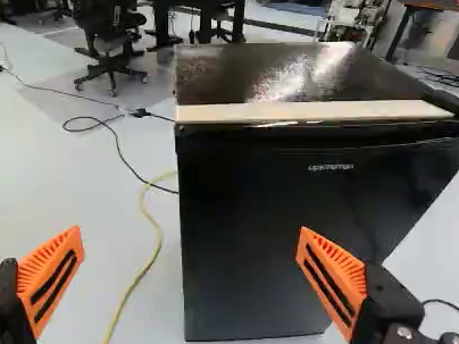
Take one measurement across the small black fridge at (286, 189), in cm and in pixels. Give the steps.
Real span ≈ 44.9 cm
Edges: (180, 194), (449, 182)
Span in the image = sqrt((449 - 180)^2 + (194 - 182)^2) = 269 px
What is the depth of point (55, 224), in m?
1.255
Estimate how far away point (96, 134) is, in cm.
185.0
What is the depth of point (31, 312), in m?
0.122
